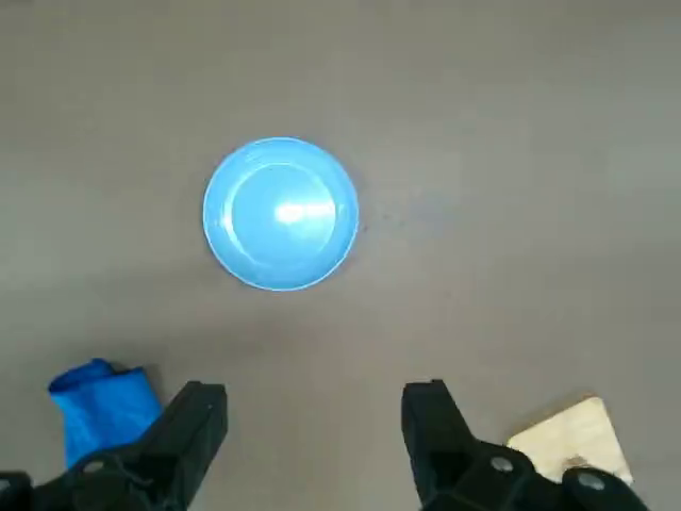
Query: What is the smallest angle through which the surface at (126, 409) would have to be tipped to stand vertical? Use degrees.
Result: 82
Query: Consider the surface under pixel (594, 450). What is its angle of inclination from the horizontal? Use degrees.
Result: 2
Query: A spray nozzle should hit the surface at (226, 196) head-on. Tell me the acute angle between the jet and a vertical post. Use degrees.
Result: 26
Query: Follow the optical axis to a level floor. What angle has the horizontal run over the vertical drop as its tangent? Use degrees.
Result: 7
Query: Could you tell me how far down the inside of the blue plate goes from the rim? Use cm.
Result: 1.5
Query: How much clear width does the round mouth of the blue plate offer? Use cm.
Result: 18.4
